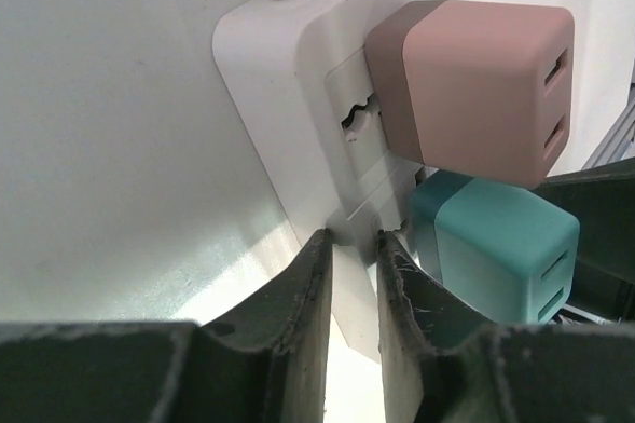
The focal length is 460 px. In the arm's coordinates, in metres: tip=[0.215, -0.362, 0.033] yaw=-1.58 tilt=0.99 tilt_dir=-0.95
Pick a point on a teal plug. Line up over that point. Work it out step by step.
Teal plug: at (498, 239)
Spot straight below the gripper: (301, 219)
Error right in the image: about 0.010 m
Error up in the image: about 0.011 m, after correcting for the viewing angle (in raw pixels, the point is below the landing spot)
Image right, in the arm's axes = (cos(yaw), sin(yaw)) = (cos(-1.58), sin(-1.58)) = (-0.009, -1.000)
Image up, in the arm's axes = (-sin(yaw), cos(yaw)) = (1.000, -0.009)
Move = error right * image right + error up * image up = 0.010 * (-0.009, -1.000) + 0.011 * (1.000, -0.009) = (0.011, -0.010) m
New position = tip + move = (0.215, -0.362) + (0.011, -0.010) = (0.226, -0.372) m
Distance to move = sqrt(0.011^2 + (-0.010)^2) = 0.015 m
Lined up before moving (within 0.02 m)? 0.015 < 0.02, so yes
